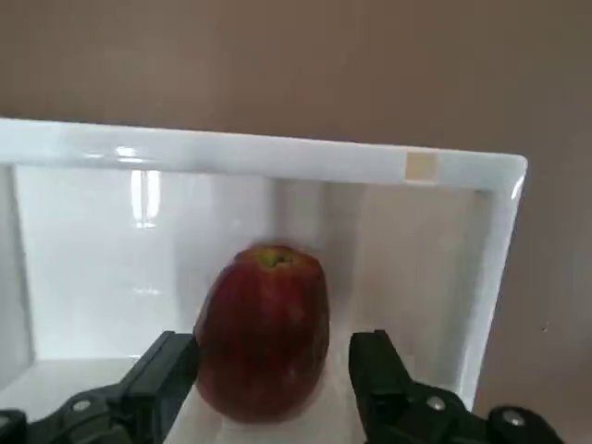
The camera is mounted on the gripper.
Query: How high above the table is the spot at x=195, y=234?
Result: 0.0 inches.
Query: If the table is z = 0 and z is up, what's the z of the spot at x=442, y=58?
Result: 0.0 inches.
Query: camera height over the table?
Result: 8.3 inches.
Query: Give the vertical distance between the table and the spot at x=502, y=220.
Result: 4.2 inches.
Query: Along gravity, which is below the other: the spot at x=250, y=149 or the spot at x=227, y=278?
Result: The spot at x=227, y=278.
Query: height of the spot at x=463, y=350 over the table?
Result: 4.1 inches.
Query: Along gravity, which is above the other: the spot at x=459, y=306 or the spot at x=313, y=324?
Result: The spot at x=459, y=306.
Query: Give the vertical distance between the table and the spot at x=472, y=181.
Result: 4.3 inches.
